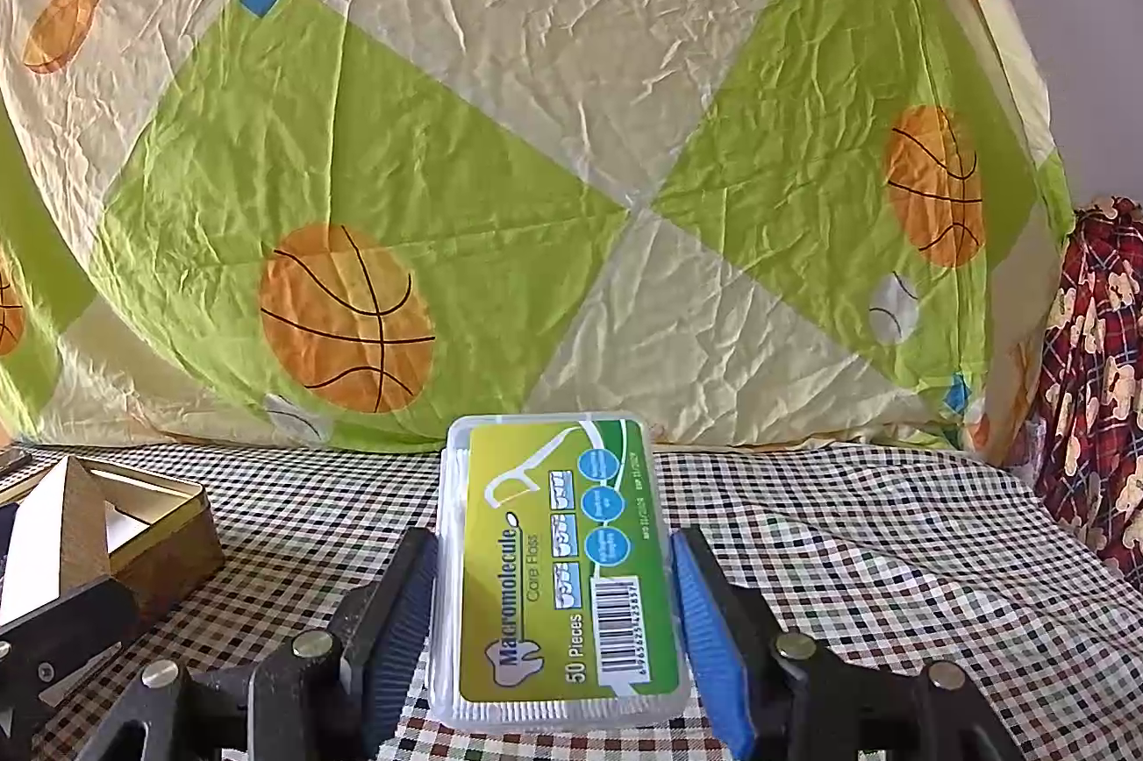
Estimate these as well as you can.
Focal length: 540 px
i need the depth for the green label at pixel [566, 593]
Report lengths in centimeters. 10.3 centimeters.
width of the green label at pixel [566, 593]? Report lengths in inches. 1.6 inches.
